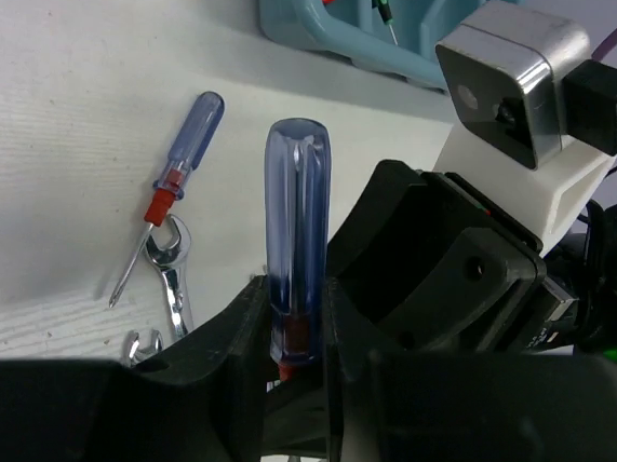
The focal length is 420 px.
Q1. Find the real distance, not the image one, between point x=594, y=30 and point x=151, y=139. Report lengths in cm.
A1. ~67.0 centimetres

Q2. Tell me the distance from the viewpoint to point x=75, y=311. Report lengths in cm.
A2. Looks like 23.9 centimetres.

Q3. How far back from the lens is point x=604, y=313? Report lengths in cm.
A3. Somewhere near 18.1 centimetres.

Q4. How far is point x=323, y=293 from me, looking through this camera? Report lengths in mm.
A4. Approximately 125 millimetres.

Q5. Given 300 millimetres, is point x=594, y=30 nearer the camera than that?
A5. no

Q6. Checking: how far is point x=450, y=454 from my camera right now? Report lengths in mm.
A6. The camera is 29 millimetres from point x=450, y=454.

